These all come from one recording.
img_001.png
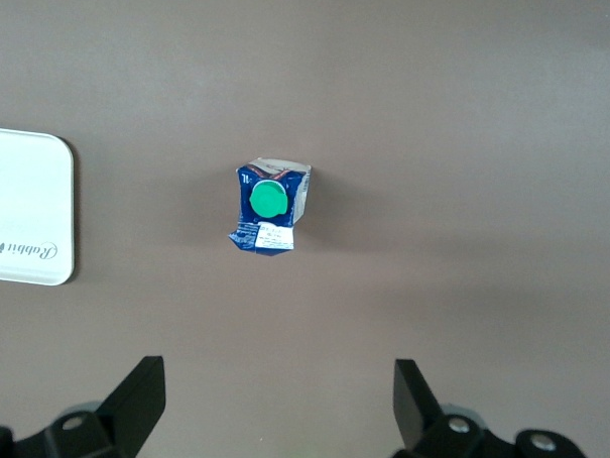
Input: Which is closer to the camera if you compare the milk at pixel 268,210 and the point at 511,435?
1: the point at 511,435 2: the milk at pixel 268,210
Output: 2: the milk at pixel 268,210
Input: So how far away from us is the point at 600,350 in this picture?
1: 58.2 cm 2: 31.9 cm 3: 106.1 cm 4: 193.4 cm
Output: 1: 58.2 cm
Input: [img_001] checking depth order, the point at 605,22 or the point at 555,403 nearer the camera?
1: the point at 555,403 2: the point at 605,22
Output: 2: the point at 605,22
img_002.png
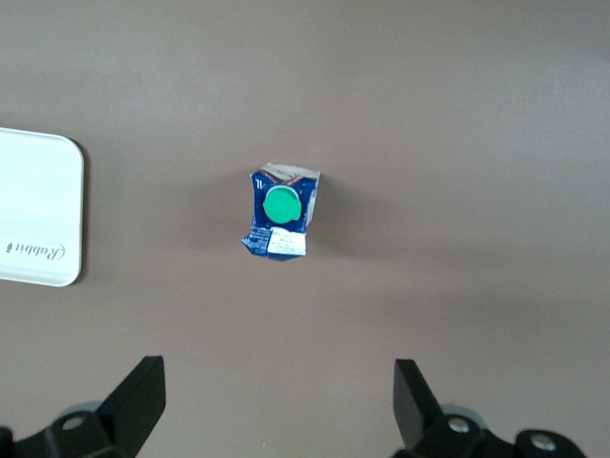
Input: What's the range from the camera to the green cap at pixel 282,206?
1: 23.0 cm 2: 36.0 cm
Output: 2: 36.0 cm
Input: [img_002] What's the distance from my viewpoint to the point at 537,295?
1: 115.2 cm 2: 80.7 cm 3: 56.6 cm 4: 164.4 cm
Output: 3: 56.6 cm
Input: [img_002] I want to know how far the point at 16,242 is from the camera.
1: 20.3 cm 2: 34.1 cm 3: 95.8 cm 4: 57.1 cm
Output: 4: 57.1 cm
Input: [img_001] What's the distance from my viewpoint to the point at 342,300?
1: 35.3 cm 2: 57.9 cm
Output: 2: 57.9 cm
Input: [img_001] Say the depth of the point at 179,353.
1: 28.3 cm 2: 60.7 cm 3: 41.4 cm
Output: 2: 60.7 cm
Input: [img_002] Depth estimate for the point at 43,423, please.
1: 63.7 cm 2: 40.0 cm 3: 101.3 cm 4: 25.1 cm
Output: 1: 63.7 cm
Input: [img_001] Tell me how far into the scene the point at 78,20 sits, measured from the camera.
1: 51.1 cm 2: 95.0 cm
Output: 1: 51.1 cm
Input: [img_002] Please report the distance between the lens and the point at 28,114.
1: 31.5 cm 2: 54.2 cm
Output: 2: 54.2 cm
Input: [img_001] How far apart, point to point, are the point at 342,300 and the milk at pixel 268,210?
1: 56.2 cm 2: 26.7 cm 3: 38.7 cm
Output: 2: 26.7 cm
